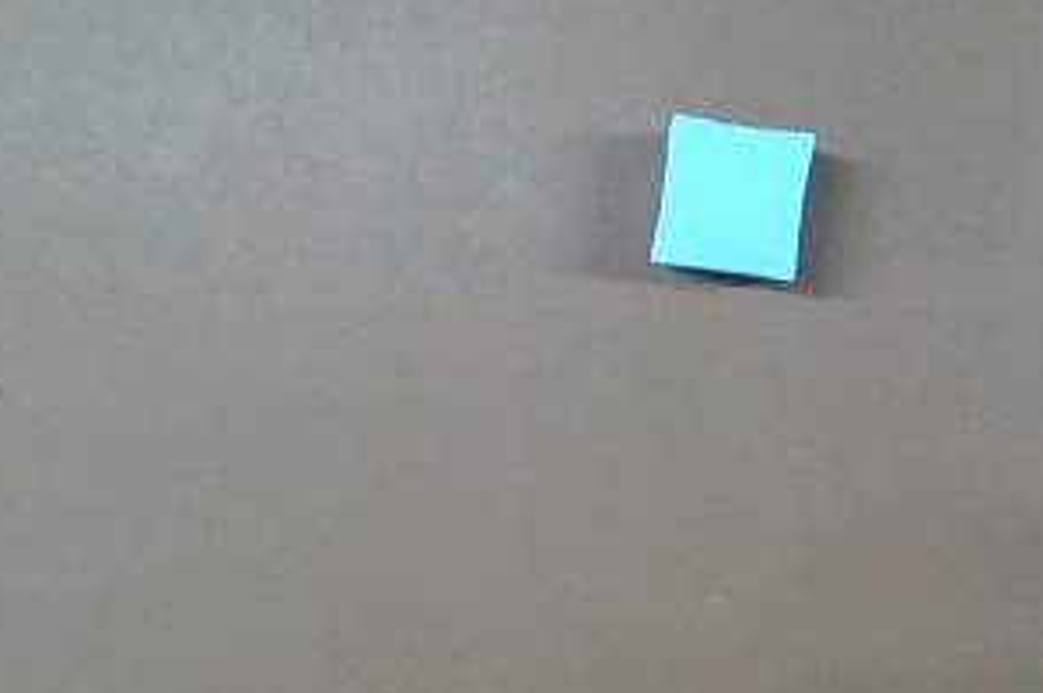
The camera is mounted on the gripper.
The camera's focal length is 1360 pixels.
Input: Depth estimate for the blue block @ <736, 176>, please. Measure in mm.
Output: 547 millimeters.
Input: In the real world, how wide is the blue block @ <736, 176>? Measure in mm.
Output: 57 millimeters.
